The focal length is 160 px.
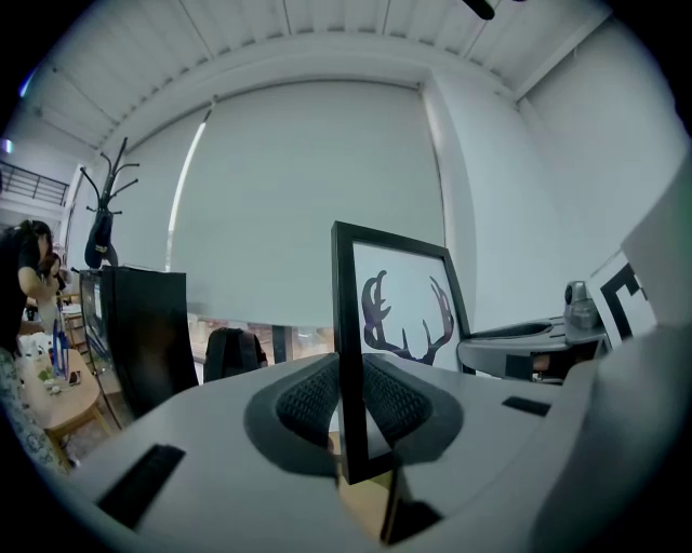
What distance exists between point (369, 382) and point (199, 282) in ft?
3.58

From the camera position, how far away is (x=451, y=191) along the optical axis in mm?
799

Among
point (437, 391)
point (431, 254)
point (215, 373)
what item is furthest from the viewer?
point (215, 373)

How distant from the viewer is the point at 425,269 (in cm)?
15.3

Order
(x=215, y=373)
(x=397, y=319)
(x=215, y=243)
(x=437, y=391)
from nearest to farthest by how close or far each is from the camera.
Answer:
(x=437, y=391) < (x=397, y=319) < (x=215, y=373) < (x=215, y=243)

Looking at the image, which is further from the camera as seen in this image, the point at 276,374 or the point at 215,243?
the point at 215,243

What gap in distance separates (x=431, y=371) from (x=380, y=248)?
10.2 centimetres

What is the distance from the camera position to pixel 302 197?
0.80 m

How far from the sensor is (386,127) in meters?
0.85

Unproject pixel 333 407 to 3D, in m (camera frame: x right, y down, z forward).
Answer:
(-0.010, 0.088, 0.089)

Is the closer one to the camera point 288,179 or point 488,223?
point 488,223

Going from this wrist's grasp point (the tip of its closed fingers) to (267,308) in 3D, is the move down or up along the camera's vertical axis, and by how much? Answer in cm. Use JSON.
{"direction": "down", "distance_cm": 12.5}

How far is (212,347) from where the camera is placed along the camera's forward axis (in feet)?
2.09

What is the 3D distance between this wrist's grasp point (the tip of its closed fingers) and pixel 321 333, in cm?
113.1

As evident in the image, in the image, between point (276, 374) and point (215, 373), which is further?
point (215, 373)

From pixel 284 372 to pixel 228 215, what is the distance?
3.348ft

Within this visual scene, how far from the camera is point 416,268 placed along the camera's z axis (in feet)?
0.49

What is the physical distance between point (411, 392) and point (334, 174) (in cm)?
96.9

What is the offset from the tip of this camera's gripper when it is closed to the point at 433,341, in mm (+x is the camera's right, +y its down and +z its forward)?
(70, 10, 25)

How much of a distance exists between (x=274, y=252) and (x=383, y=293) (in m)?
0.78

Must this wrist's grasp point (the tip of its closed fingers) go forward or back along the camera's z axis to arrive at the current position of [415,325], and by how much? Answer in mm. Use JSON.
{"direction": "forward", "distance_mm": 24}

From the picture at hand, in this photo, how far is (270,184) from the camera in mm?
790

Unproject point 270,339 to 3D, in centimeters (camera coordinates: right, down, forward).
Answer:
(-44.2, 37.7, 83.7)

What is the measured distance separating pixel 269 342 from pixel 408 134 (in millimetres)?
1585

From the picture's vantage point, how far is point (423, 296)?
144 millimetres

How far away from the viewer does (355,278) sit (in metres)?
0.13

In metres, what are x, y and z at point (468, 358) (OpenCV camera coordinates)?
(0.119, 0.084, 0.130)
